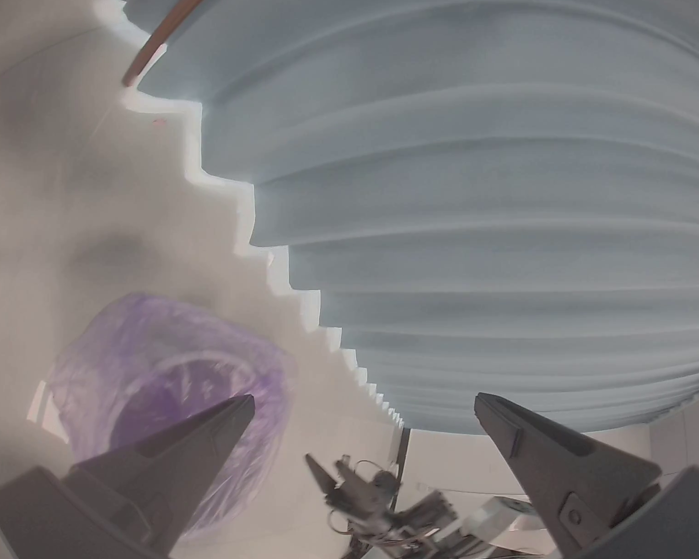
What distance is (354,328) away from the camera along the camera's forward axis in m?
0.739

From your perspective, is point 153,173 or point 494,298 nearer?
point 153,173

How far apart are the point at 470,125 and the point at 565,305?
53.6cm

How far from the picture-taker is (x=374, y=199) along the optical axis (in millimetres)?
403

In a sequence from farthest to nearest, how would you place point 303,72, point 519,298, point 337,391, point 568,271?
point 337,391 → point 519,298 → point 568,271 → point 303,72

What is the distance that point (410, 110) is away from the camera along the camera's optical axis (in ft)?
0.860

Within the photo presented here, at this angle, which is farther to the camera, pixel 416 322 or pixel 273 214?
pixel 416 322

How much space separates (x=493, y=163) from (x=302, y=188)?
1.168 ft

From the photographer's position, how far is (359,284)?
21.96 inches

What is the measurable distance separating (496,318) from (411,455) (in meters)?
2.146

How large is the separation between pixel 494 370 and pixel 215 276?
977 millimetres

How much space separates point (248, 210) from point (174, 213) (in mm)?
175

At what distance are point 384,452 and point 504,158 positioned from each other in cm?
206.4

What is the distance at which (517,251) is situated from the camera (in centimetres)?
41.8

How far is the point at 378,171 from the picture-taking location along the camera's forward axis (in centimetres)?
39.8

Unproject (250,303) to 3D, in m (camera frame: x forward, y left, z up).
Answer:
(0.564, 0.247, -0.060)

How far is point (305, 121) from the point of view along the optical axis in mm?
292

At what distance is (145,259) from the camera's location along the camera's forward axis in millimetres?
337

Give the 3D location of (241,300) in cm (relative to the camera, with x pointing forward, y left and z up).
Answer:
(54.0, 25.9, -4.9)

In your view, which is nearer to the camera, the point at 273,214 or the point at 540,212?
the point at 540,212

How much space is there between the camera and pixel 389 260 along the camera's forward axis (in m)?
0.525

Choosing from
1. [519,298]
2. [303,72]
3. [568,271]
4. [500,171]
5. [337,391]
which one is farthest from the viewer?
[337,391]

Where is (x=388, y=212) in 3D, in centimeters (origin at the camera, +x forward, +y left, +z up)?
(39.4, -6.5, 11.5)
